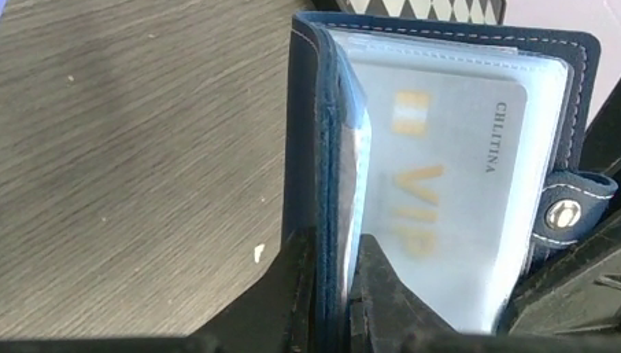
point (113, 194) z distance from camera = 23.2 centimetres
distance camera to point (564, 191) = 16.1 centimetres
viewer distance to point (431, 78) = 13.3 centimetres
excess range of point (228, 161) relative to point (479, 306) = 13.5 centimetres
